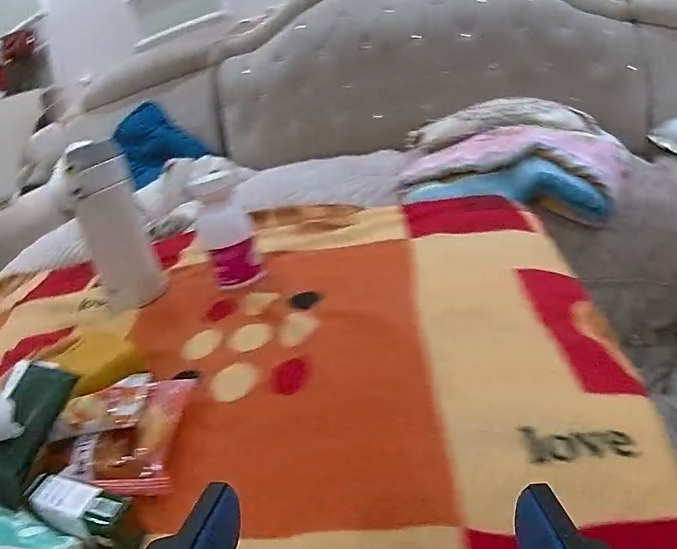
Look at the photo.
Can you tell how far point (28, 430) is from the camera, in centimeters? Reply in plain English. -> Point (28, 430) has a depth from the camera of 23 centimeters.
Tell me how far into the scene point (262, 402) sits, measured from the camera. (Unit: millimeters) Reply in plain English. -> The estimated depth of point (262, 402) from the camera is 277 millimeters.
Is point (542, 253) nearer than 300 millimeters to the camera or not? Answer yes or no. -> No
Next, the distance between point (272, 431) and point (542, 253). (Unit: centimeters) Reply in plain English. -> Between point (272, 431) and point (542, 253), the distance is 29 centimeters.
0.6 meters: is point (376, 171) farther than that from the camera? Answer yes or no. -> Yes
